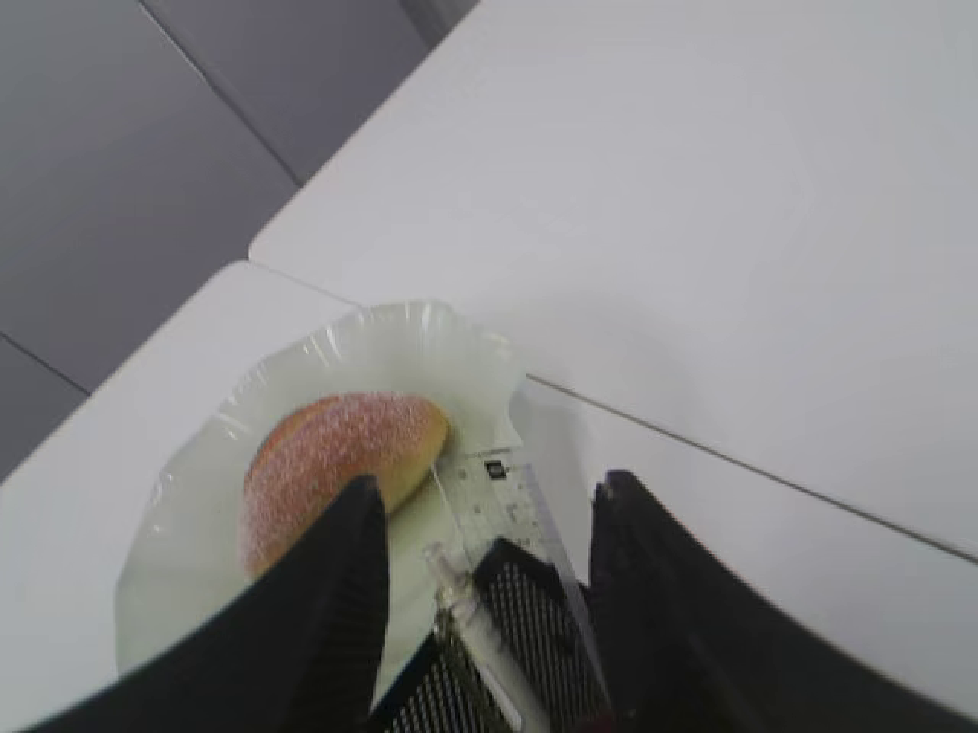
i need the depth for the pen seen at (466,603)
(Unit: cm) Roughly is fine.
Answer:
The photo places the pen seen at (466,603) at a depth of 19 cm.
is it lined up with the pen seen at (466,603) within 5 cm or not
Yes or no?
Answer:
no
